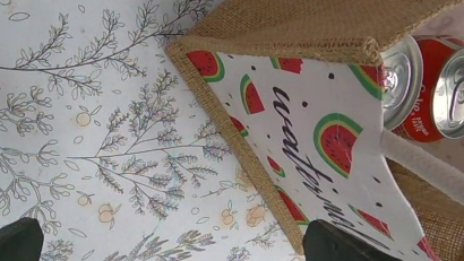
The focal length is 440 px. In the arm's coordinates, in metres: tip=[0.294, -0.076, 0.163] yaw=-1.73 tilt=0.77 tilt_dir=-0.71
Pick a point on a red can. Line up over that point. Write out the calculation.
Red can: pixel (452, 104)
Spot straight below the gripper: (67, 147)
Gap right in the picture ≈ 0.194 m
Gap up in the picture ≈ 0.030 m
Picture right, in the arm's axes = (cos(yaw), sin(yaw)) = (cos(-1.73), sin(-1.73)) = (-0.159, -0.987)
Picture up, in the arm's axes = (-sin(yaw), cos(yaw)) = (0.987, -0.159)
Move = gap right × picture right + gap up × picture up = 0.194 × (-0.159, -0.987) + 0.030 × (0.987, -0.159) = (-0.001, -0.196) m
Goal = tip + move = (0.294, -0.076) + (-0.001, -0.196) = (0.293, -0.272) m
Distance to move = √((-0.001)² + (-0.196)²) = 0.196 m
Lined up before the move (within 0.02 m)? 0.196 ≥ 0.02, so no
